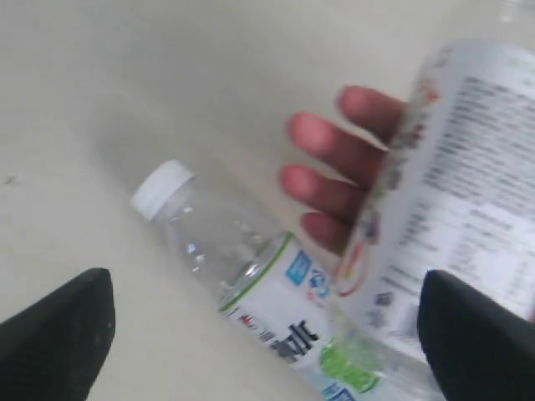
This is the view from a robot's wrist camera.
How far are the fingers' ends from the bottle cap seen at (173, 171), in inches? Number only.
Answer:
6.2
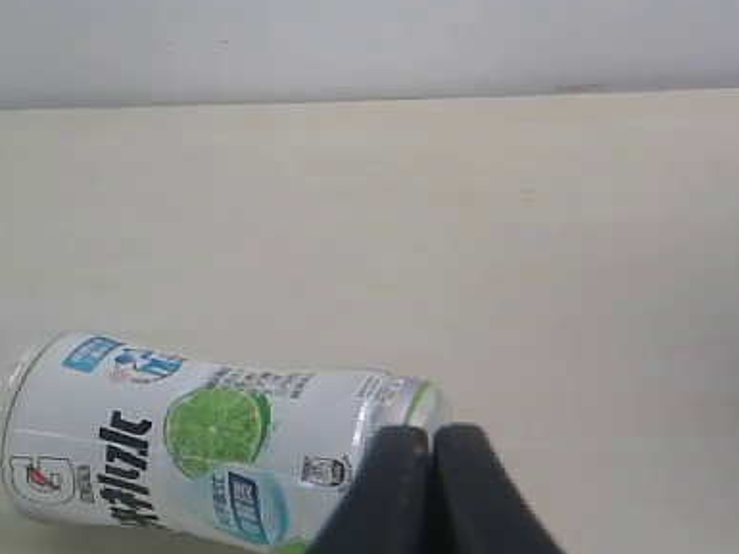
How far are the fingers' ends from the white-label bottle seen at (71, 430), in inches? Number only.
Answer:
8.9
